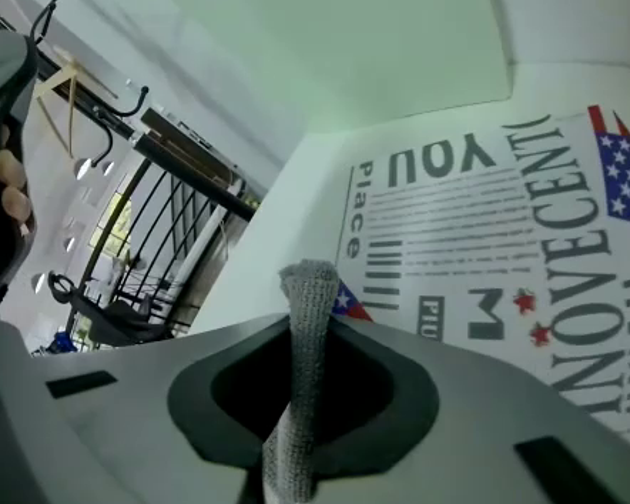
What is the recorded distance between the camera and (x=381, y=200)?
0.12m

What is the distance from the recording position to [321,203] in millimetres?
207

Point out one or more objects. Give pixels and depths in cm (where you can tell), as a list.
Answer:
- book (535,252)
- grey cloth (311,284): 9.5 cm

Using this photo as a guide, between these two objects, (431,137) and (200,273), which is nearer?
(431,137)

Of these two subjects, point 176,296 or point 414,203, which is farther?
point 176,296

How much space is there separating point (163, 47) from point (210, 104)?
0.21 m

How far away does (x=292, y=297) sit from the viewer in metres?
0.10

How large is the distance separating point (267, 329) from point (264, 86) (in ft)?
0.84

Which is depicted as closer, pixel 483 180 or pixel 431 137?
pixel 483 180

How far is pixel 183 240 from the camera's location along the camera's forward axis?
2760 mm

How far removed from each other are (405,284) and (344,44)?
184 mm

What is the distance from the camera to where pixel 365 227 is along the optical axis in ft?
0.40

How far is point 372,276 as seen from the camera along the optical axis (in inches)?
4.31

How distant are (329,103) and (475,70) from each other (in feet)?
0.48

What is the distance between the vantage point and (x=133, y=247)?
243.9 cm

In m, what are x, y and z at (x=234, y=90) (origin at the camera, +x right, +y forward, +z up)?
(-0.182, 0.379, 0.353)

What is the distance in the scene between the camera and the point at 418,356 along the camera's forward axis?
0.07m

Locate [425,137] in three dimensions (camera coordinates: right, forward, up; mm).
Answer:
(96, 157, 94)
